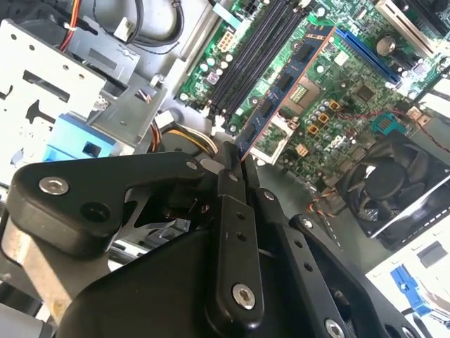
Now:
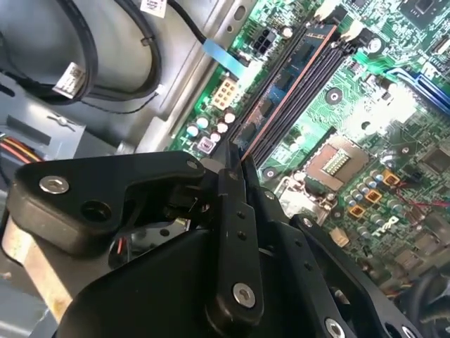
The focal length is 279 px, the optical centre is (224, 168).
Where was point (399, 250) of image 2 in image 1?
[342, 161]
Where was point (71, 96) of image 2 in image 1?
[125, 40]
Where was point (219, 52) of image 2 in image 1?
[223, 12]
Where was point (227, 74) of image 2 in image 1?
[228, 28]
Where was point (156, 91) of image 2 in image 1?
[178, 41]
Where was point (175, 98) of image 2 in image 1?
[191, 46]
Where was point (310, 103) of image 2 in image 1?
[281, 50]
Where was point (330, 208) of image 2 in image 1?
[295, 127]
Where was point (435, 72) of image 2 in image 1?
[358, 31]
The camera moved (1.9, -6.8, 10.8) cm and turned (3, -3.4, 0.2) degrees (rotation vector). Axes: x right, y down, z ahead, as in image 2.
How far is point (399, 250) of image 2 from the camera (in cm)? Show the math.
Same point in image 1: (342, 161)
Lens distortion: small
Without the rotation = (342, 161) rotated by (-3, 3.4, -0.2) degrees = (362, 175)
Disparity in y = 175 - 250 = -75 px
Pixels from centre = 175 - 168 = 7 px
Depth = (focal length * move down - pixels from centre * move ahead) / disparity = (279 * (-6.8) - 7 * 10.8) / (-75) = (-1897.2 - 75.6) / (-75) = -1972.8 / (-75) = 26.3 cm
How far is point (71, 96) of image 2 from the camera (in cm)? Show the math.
Same point in image 1: (125, 40)
Lens distortion: small
Without the rotation = (125, 40) rotated by (-3, 3.4, -0.2) degrees = (145, 60)
Disparity in x = 145 - 71 = 74 px
Pixels from centre = 145 - 224 = -79 px
Depth = (focal length * move right - pixels from centre * move ahead) / disparity = (279 * 1.9 - (-79) * 10.8) / 74 = (530.1 - (-853.2)) / 74 = 1383.3 / 74 = 18.7 cm
